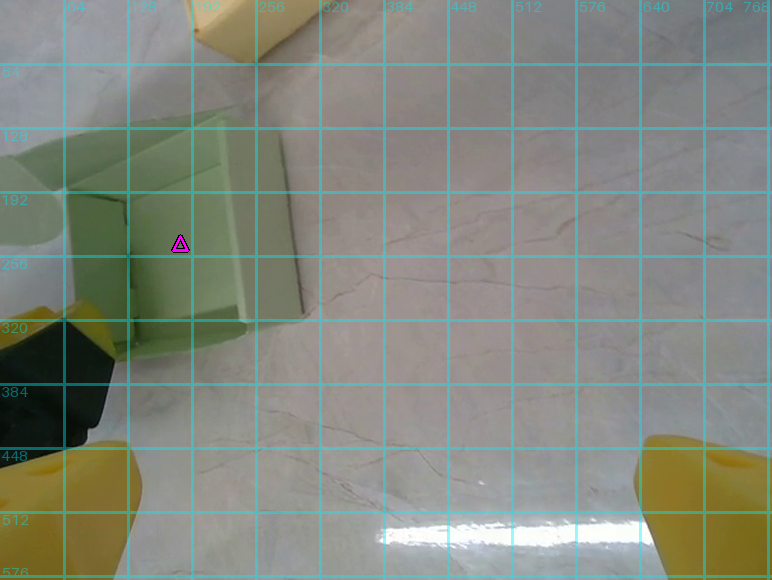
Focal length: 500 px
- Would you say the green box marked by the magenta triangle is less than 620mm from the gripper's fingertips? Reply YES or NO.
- YES
